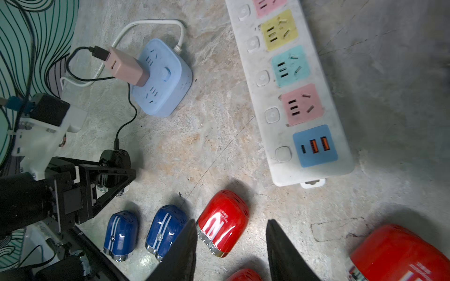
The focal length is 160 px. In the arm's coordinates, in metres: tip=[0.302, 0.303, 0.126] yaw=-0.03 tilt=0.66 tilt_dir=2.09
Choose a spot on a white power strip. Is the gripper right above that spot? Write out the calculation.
White power strip: pixel (308, 154)
Where the gripper would land: (264, 189)
Error right in the picture ≈ 0.051 m
Error up in the picture ≈ 0.042 m
Picture right, in the arm's axes = (cos(yaw), sin(yaw)) = (cos(-0.03), sin(-0.03)) = (1.000, -0.030)
Picture up, in the arm's axes = (-sin(yaw), cos(yaw)) = (0.030, 1.000)
Move = error right × picture right + error up × picture up = 0.051 × (1.000, -0.030) + 0.042 × (0.030, 1.000) = (0.052, 0.040) m
Goal = tip + move = (0.302, 0.303) + (0.052, 0.040) = (0.354, 0.343) m
Distance to move = √(0.052² + 0.040²) = 0.066 m
Lined up (within 0.02 m)? 0.066 ≥ 0.02, so no
